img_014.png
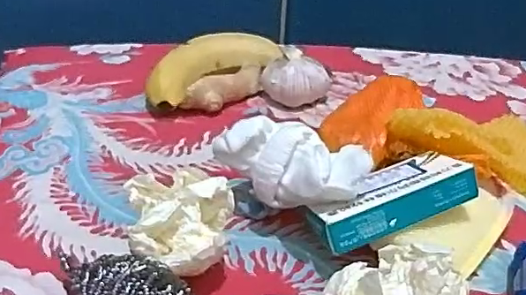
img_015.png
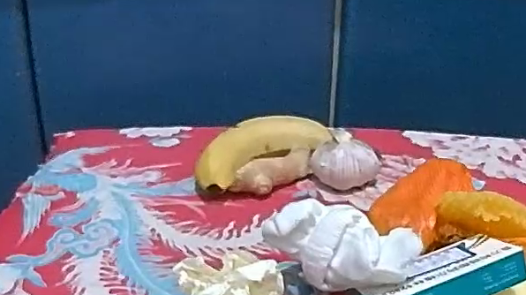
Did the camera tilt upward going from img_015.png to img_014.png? no
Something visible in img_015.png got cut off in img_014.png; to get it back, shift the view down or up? up
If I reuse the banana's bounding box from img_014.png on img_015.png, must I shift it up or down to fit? down
